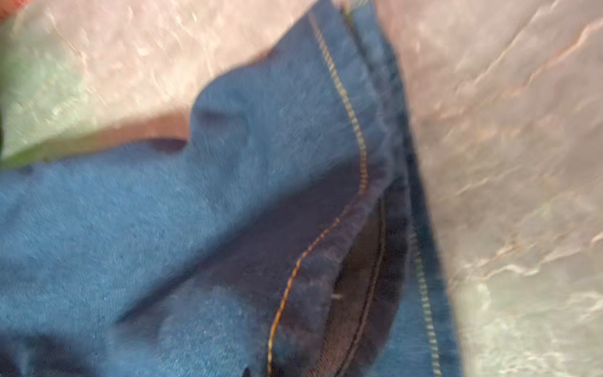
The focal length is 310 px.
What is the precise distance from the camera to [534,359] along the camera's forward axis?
0.500 ft

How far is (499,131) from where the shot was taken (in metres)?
0.176

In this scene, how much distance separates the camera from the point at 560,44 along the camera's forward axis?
0.579 feet

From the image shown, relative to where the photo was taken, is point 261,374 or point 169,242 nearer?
point 261,374

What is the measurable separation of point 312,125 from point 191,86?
120 mm

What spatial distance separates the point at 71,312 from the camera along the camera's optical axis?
21.4 centimetres

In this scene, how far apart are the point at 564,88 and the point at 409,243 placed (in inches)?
4.01

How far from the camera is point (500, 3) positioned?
0.189m

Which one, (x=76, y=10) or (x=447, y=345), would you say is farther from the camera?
(x=76, y=10)

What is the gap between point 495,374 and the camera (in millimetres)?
155

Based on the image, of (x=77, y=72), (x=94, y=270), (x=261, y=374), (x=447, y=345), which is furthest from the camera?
(x=77, y=72)

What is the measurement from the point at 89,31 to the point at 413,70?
0.316 metres

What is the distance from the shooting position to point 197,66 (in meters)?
0.250

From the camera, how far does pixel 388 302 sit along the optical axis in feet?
0.539

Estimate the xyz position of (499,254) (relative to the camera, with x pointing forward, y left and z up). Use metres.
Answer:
(0.165, -0.097, -0.031)

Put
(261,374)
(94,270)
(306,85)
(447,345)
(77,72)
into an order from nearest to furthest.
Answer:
(261,374) → (447,345) → (306,85) → (94,270) → (77,72)

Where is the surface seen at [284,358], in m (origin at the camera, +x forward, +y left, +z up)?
(0.085, 0.005, -0.045)

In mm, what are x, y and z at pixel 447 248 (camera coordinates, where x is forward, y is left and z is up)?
(172, -75, -30)

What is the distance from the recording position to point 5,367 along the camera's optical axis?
201 millimetres

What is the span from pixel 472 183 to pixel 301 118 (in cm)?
9.7

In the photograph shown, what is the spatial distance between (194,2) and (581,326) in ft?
1.046

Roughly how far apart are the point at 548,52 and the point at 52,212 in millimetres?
334

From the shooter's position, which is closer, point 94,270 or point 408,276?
point 408,276
